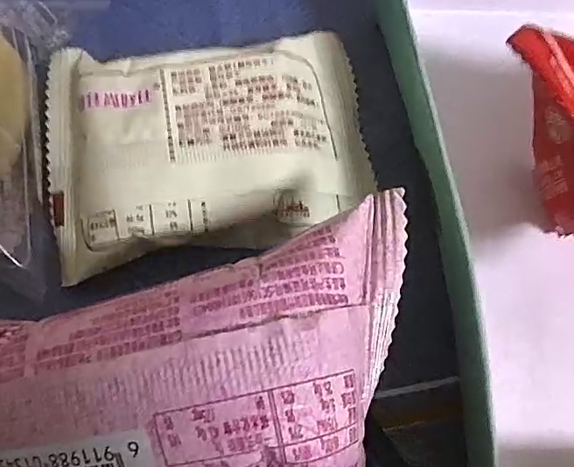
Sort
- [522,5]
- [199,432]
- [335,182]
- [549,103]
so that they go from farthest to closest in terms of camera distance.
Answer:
[522,5], [335,182], [549,103], [199,432]

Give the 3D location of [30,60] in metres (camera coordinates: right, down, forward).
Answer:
(-0.068, -0.049, 0.129)

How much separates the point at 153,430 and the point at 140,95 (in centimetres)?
8.6

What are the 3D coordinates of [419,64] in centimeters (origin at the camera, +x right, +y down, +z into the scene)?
(3.4, -4.1, 12.4)

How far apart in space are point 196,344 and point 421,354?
72 mm

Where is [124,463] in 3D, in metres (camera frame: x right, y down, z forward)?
(-0.027, 0.040, 0.084)

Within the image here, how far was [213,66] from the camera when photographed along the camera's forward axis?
13.6 centimetres

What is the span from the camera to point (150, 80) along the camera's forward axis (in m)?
0.134

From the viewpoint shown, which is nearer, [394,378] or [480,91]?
[394,378]

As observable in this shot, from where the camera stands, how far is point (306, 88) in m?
0.143

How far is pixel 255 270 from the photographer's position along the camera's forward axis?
95mm

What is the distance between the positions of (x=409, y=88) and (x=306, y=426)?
0.095 meters

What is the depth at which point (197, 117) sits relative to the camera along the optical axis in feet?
0.431

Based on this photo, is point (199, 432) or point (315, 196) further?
point (315, 196)

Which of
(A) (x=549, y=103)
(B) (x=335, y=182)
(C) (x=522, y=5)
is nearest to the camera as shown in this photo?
(A) (x=549, y=103)

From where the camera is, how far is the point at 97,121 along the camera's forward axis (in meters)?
0.127

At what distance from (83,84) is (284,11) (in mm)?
70

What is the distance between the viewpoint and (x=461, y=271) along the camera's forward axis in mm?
120

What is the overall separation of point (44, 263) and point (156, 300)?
0.197 feet

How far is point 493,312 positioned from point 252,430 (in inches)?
3.25

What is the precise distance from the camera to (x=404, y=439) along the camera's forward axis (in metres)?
0.130

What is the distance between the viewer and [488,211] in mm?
146

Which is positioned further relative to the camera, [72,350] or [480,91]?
[480,91]
